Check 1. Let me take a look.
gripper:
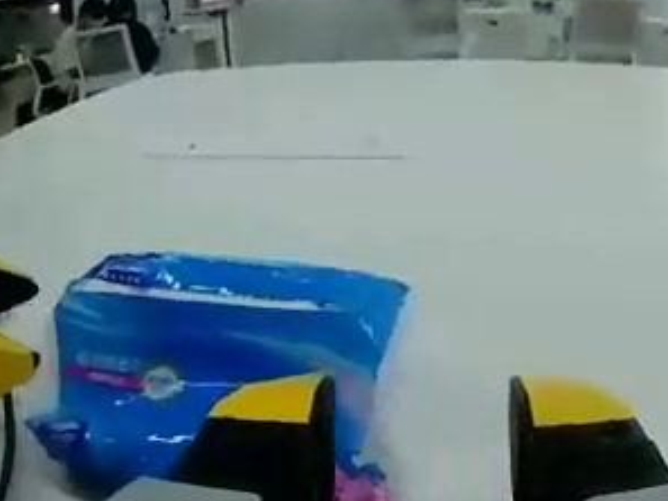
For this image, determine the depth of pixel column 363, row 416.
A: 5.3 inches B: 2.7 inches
A
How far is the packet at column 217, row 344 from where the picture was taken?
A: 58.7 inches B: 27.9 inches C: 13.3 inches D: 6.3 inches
D
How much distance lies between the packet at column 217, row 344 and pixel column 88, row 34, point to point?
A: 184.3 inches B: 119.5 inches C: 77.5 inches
B
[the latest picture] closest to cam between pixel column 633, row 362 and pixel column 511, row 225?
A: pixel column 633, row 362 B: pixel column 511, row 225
A
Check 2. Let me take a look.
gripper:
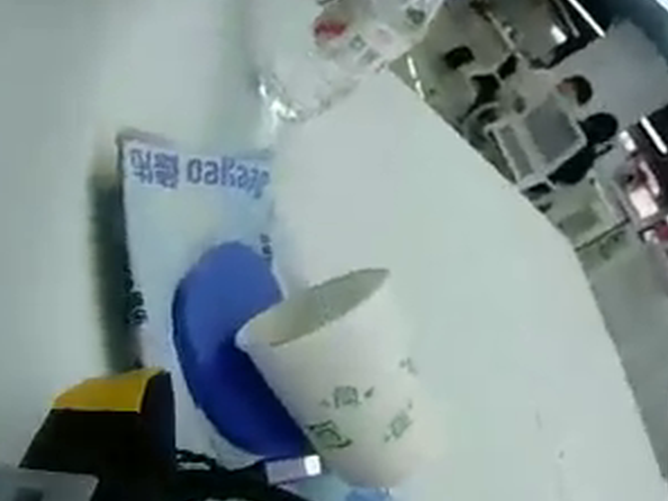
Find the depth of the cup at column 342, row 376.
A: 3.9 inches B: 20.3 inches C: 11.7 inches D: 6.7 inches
D
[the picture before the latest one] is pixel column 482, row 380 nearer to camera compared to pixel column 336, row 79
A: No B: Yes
B
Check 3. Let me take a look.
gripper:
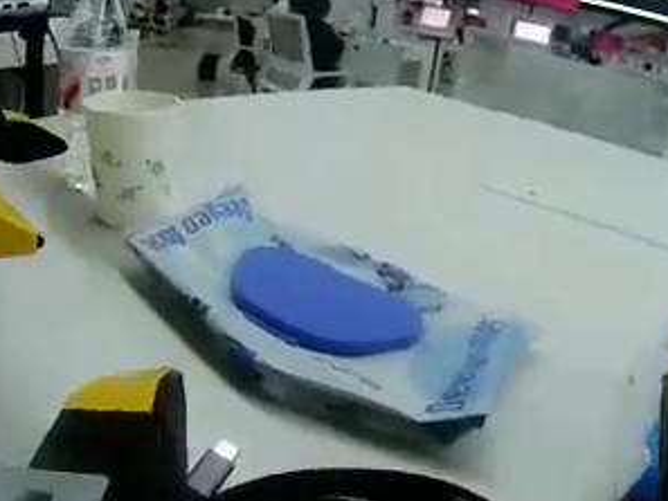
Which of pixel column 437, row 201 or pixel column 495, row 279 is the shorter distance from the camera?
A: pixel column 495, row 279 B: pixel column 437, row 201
A
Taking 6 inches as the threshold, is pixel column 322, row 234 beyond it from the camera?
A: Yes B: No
A
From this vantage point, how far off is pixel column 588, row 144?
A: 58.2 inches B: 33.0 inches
B
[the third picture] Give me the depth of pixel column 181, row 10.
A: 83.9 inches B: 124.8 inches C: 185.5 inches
C
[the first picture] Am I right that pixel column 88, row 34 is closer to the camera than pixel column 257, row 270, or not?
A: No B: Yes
A
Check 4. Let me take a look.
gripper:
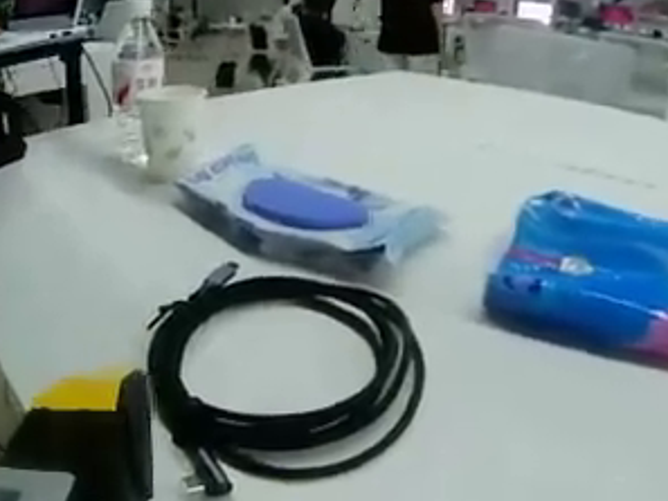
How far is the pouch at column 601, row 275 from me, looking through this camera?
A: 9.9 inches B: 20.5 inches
A
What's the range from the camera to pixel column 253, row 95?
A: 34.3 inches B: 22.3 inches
A
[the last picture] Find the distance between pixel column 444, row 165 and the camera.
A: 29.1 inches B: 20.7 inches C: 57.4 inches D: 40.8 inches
B
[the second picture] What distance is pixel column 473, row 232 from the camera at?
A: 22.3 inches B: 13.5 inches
A
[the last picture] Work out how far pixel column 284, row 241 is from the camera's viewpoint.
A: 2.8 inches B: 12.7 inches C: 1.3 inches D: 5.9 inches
B
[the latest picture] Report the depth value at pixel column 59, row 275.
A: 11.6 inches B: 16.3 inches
A
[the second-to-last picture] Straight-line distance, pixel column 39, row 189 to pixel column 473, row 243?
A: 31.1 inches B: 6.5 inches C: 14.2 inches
C
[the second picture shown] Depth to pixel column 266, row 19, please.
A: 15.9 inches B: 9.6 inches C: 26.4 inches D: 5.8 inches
A
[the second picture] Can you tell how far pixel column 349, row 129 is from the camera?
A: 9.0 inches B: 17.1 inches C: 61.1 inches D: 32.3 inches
B
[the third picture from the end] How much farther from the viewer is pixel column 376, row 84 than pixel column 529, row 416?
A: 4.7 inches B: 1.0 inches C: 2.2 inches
A
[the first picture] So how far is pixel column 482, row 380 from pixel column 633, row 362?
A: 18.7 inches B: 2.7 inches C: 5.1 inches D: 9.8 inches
B
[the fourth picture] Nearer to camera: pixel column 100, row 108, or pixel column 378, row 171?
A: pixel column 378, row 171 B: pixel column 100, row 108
A
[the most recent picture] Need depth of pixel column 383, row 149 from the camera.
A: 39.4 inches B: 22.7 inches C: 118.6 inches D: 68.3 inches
B
